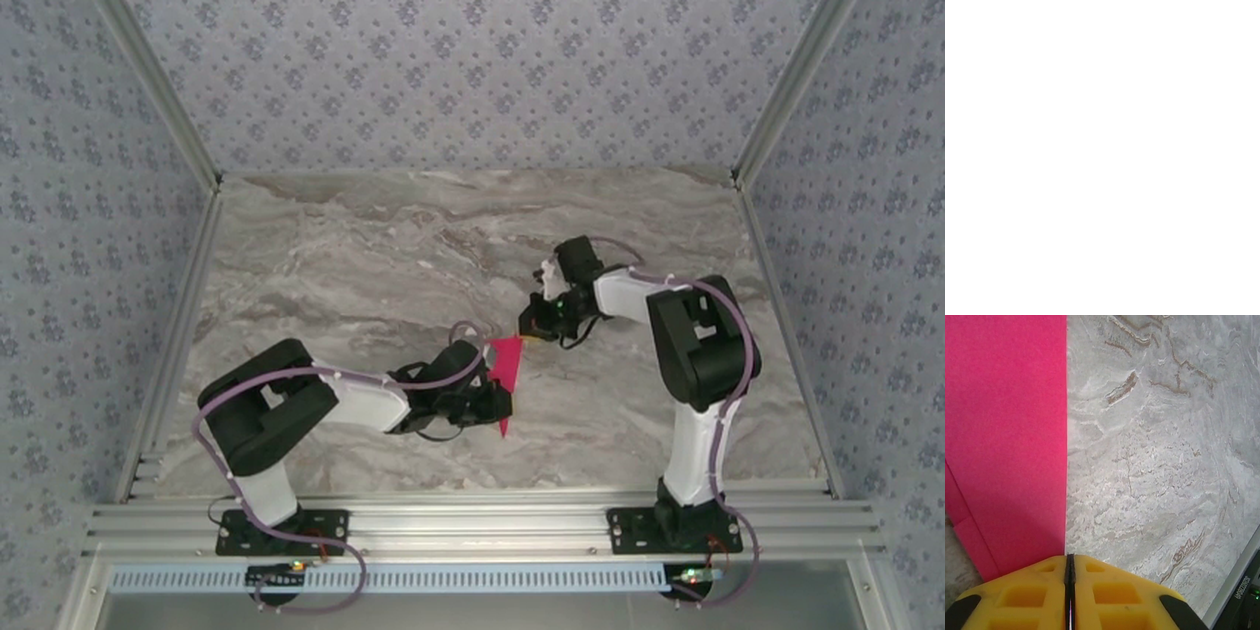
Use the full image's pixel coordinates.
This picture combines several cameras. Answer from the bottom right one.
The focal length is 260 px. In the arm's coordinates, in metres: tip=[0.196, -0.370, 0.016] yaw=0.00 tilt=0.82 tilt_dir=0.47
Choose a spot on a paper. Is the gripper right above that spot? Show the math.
Paper: at (1004, 446)
Spot straight below the gripper: (1062, 566)
Error right in the image ≈ -0.024 m
Error up in the image ≈ 0.044 m
Image right, in the arm's axes = (cos(yaw), sin(yaw)) = (cos(0.00), sin(0.00)) = (1.000, 0.000)
Image up, in the arm's axes = (-sin(yaw), cos(yaw)) = (0.000, 1.000)
Move = error right * image right + error up * image up = -0.024 * (1.000, 0.000) + 0.044 * (0.000, 1.000) = (-0.024, 0.044) m
New position = tip + move = (0.196, -0.370) + (-0.024, 0.044) = (0.172, -0.326) m
Distance to move = sqrt((-0.024)^2 + 0.044^2) = 0.050 m
Lined up (within 0.02 m)? 0.050 >= 0.02, so no
